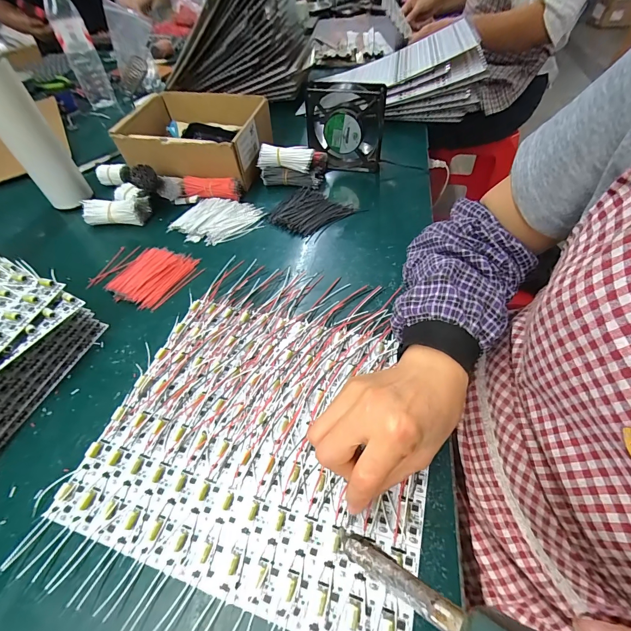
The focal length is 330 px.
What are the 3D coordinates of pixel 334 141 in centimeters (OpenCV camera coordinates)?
(3.2, -28.6, 53.6)

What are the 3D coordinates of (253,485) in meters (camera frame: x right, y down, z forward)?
(-0.052, 0.141, 0.271)

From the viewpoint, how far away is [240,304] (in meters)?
0.393

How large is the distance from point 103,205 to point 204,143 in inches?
7.34

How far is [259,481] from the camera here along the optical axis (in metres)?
0.272

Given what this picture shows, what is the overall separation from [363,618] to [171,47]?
169.4 cm

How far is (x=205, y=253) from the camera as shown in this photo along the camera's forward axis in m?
0.464

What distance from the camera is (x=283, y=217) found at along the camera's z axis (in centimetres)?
48.3

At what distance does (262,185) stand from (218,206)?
0.097 metres

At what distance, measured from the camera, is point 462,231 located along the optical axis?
1.074ft

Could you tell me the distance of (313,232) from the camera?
473 millimetres

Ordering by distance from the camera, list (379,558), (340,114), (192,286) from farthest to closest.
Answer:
(340,114) > (192,286) > (379,558)

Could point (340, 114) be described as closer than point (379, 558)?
No

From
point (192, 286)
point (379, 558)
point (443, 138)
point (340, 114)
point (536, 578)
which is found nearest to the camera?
point (379, 558)

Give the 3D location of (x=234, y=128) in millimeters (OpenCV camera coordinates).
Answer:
(-152, -348, 607)

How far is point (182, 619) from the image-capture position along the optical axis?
221mm

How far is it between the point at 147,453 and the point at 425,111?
2.309ft

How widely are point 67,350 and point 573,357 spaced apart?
463 mm

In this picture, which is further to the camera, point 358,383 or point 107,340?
point 107,340

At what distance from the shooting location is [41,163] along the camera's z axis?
501 mm

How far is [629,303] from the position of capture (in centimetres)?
17.0

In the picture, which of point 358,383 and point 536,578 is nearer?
point 358,383

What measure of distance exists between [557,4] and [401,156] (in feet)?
1.694
